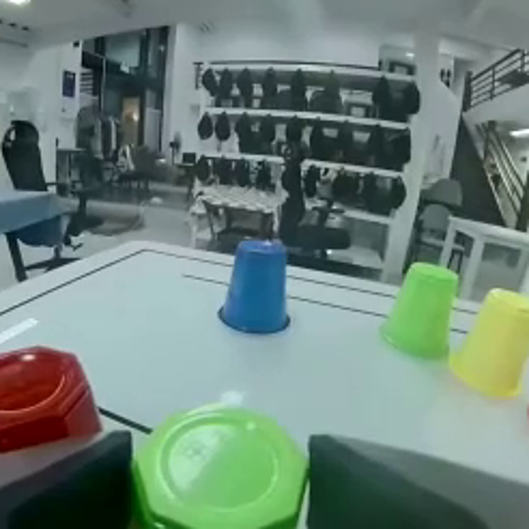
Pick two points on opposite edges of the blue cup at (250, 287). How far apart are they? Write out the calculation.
Real span ≈ 5.2 cm
Endpoints: (229, 287), (284, 287)
Span in the image = 284 - 229 = 55 px
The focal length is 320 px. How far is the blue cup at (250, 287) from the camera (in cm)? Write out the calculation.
Distance = focal length · real span / span in the image = 320 · 5.2 / 55 = 30.3 cm
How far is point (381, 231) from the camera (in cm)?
327.9
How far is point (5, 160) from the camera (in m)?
1.902
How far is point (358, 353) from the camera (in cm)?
27.8
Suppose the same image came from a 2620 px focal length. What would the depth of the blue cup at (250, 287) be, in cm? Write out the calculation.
Distance = focal length · real span / span in the image = 2620 · 5.2 / 55 = 247.7 cm
